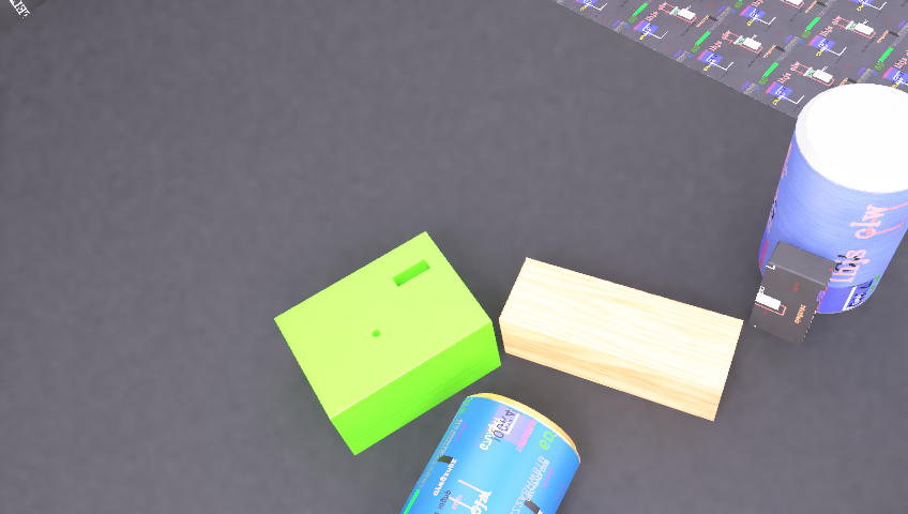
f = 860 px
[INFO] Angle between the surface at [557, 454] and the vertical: 39 degrees
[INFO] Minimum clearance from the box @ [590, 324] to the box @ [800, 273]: 2 centimeters
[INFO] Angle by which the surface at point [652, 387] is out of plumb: 0 degrees
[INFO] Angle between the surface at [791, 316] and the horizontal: 90 degrees
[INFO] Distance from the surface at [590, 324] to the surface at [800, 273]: 11 centimeters
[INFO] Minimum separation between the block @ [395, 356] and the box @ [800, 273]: 14 centimeters
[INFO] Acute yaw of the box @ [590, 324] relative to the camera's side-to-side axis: 24 degrees
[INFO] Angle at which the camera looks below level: 57 degrees
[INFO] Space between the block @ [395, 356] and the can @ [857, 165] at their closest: 16 centimeters
